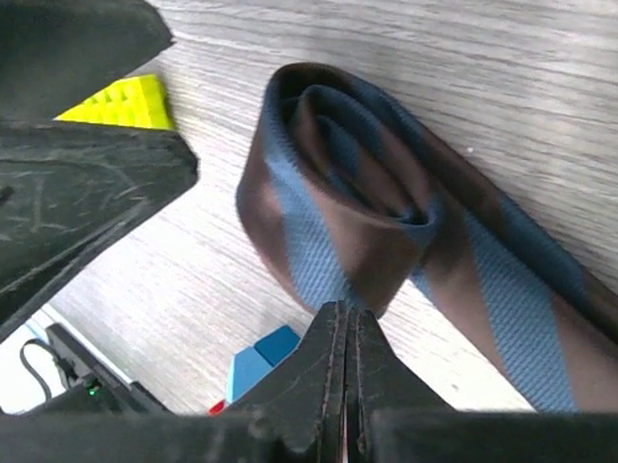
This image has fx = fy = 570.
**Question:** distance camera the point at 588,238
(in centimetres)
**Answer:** 14.2

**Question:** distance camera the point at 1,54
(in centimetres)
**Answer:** 16.0

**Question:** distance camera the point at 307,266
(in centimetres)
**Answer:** 15.2

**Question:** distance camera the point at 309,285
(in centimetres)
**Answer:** 15.3

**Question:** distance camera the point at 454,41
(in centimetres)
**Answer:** 15.2

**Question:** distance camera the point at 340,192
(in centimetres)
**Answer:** 14.5

